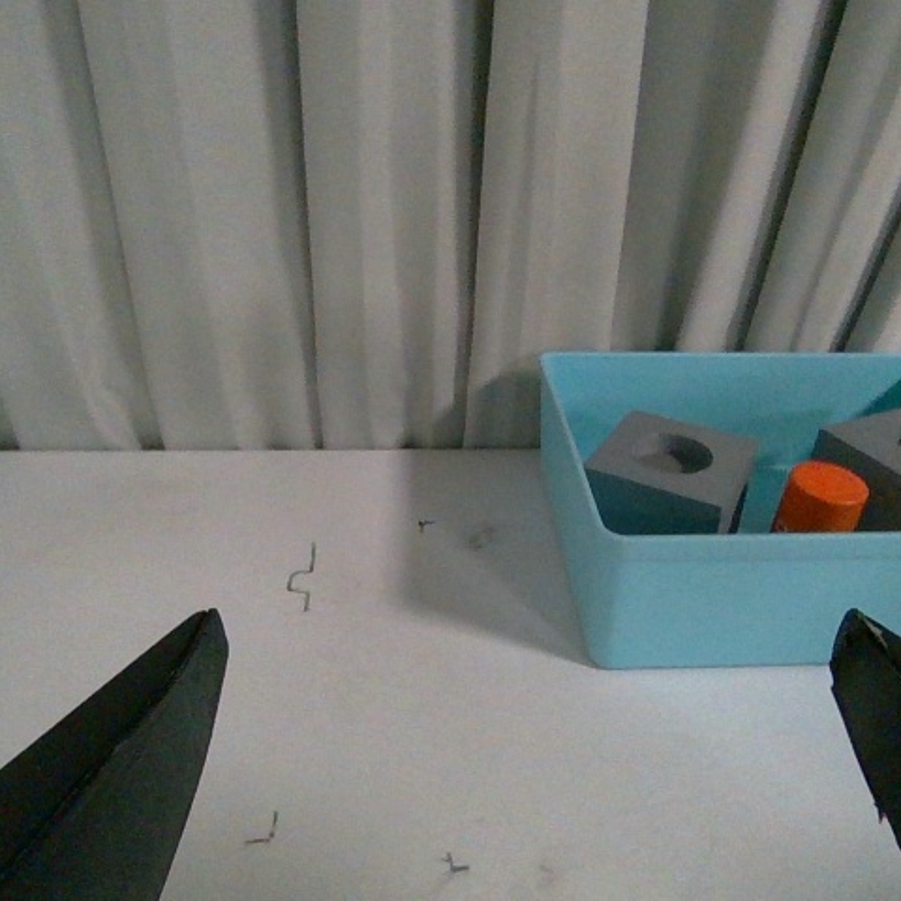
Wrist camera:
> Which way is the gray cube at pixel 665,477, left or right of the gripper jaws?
Right
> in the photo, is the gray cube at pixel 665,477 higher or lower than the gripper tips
Higher
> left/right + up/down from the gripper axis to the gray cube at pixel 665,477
4.9 inches to the right and 6.6 inches down
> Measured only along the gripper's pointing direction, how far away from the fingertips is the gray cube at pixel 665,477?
Approx. 12.4 inches
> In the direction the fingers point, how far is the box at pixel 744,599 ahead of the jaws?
Approx. 9.3 inches
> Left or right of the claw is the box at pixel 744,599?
Right
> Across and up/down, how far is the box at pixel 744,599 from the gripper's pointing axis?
6.0 inches to the right and 7.8 inches down
